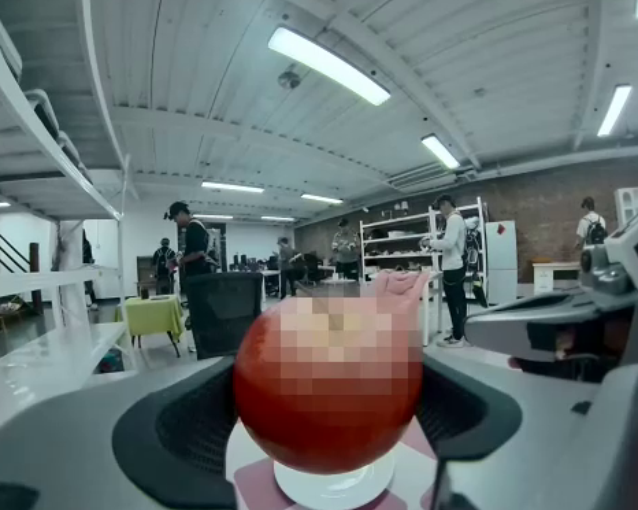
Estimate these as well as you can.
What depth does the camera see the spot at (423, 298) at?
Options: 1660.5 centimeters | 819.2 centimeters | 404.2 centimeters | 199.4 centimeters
199.4 centimeters
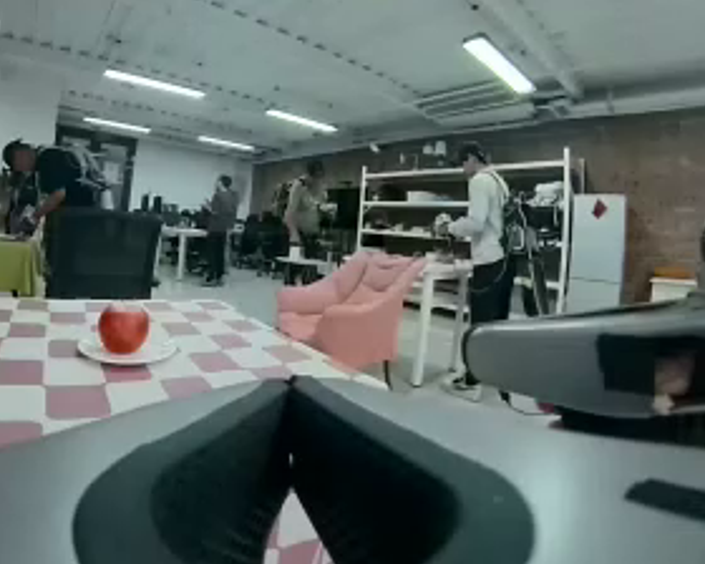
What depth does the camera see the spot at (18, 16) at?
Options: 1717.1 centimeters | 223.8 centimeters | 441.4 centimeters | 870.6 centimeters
223.8 centimeters
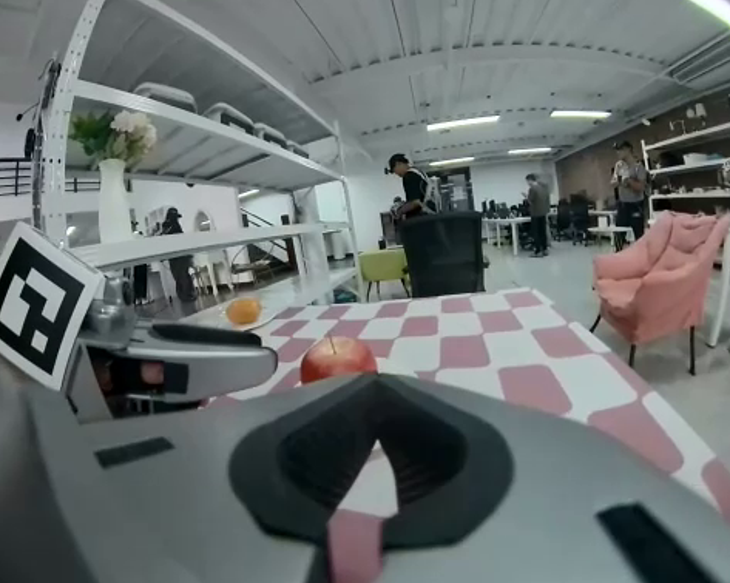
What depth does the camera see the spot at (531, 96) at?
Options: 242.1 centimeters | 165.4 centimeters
242.1 centimeters
